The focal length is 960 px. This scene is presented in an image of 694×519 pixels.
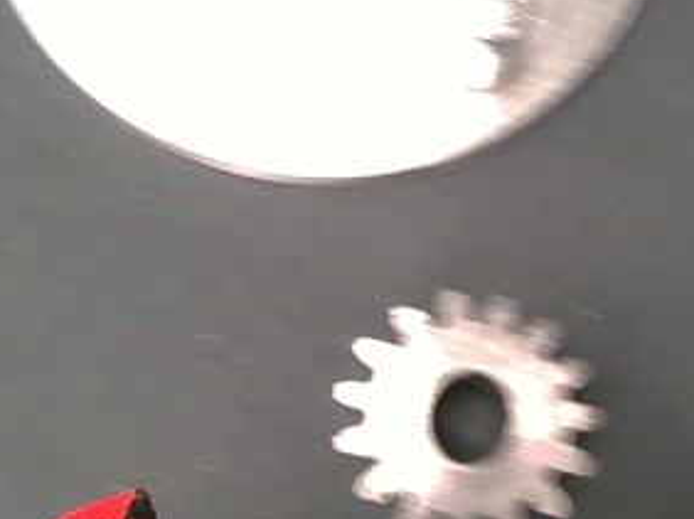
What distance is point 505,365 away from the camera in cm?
15.3

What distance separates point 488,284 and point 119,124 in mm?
77

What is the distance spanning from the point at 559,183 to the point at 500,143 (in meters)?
0.01

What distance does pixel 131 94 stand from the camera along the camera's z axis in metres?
0.18

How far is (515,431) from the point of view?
15.1 centimetres

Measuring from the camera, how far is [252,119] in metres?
0.18

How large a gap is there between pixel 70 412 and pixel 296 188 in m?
0.06

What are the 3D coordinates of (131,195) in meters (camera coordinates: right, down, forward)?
(-0.041, -0.012, 0.185)

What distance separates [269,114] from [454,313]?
0.06 metres

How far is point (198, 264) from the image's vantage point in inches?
7.17

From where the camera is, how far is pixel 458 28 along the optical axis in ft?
0.54

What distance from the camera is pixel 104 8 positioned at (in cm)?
18.9

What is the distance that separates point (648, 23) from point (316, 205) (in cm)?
7.6

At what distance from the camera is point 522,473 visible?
150 millimetres

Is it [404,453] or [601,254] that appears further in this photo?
[601,254]

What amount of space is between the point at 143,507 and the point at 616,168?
12.4 cm

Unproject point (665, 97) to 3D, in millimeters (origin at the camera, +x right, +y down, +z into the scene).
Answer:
(63, -32, 187)

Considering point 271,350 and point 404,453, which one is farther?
point 271,350

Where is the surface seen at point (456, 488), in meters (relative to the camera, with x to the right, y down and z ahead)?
(0.017, 0.036, 0.149)

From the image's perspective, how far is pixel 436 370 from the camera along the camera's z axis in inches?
6.01
